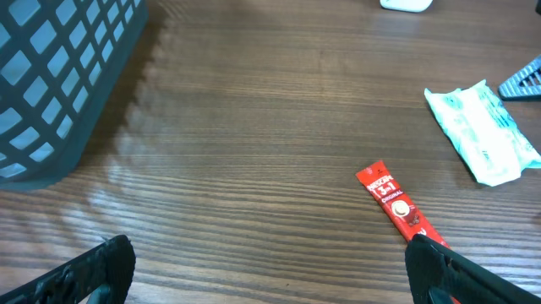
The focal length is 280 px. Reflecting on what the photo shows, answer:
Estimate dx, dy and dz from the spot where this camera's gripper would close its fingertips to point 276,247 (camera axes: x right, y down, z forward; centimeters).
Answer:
(0.6, 5.3, 15.5)

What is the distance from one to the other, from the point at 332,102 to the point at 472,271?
0.301m

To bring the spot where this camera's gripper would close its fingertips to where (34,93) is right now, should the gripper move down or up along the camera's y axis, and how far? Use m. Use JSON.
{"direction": "up", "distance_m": 0.078}

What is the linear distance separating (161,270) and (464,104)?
1.254 ft

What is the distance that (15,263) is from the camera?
22.8 centimetres

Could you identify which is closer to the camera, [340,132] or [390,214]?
[390,214]

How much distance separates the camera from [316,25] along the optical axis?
438 mm

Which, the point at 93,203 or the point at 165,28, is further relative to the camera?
the point at 165,28

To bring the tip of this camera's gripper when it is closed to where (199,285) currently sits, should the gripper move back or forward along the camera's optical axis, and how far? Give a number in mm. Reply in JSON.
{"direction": "forward", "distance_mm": 134}

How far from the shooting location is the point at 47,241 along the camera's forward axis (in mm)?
238

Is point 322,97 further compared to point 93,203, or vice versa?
point 322,97

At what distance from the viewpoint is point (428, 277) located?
0.081 m

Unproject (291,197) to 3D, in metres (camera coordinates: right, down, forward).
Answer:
(0.020, 0.045, 0.277)

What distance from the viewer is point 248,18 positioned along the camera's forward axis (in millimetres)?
437

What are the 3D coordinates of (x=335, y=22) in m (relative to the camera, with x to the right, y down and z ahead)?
(0.104, -0.213, 0.446)

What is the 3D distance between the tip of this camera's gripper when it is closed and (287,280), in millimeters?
161

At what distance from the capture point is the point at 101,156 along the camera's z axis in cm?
28.6

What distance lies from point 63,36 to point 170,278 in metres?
0.219

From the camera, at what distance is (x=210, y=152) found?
11.75 inches

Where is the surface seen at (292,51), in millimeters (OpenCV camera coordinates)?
(30, -149, 400)

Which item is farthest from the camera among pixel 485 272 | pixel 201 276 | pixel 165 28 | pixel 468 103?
pixel 165 28

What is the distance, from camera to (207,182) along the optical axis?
0.916ft

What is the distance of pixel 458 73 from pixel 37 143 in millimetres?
508

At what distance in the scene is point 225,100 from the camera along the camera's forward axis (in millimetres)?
339

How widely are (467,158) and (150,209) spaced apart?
1.123 ft

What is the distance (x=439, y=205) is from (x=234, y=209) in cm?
21.1

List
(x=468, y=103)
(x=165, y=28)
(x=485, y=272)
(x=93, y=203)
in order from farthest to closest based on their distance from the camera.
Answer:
(x=165, y=28) → (x=468, y=103) → (x=93, y=203) → (x=485, y=272)
